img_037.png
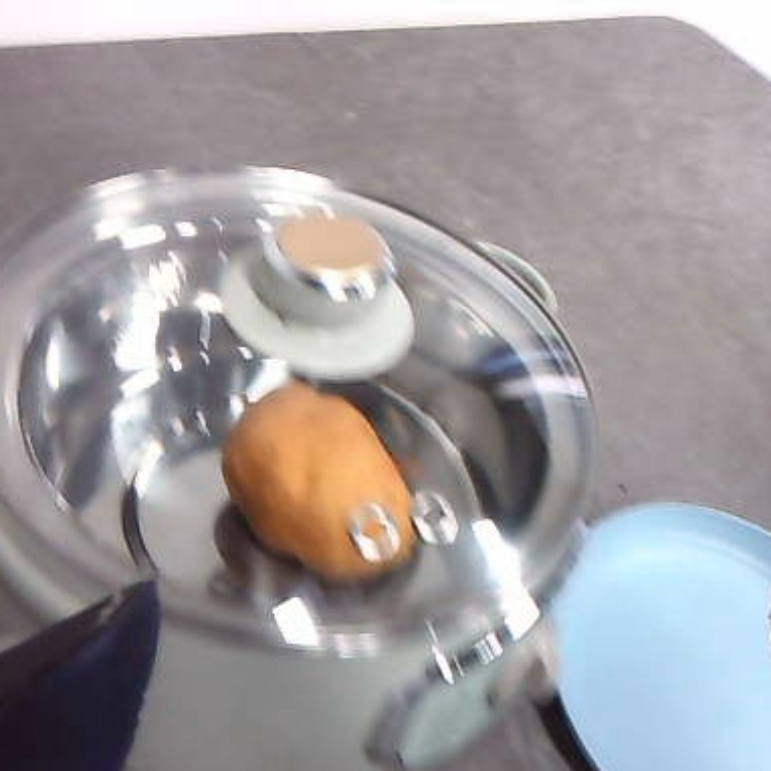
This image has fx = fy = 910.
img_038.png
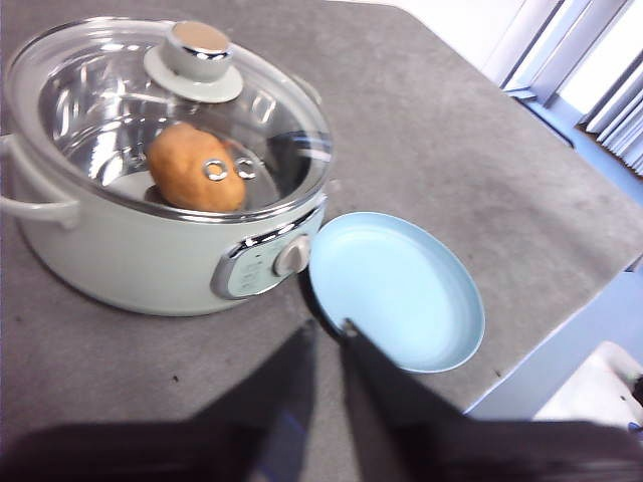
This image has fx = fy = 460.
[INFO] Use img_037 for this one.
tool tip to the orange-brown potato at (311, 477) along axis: 21.9 cm.
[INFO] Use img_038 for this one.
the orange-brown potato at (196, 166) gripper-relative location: 10.5 cm to the left, 0.1 cm up, 24.5 cm forward.
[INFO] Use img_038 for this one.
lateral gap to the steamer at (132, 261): 13.4 cm to the left.
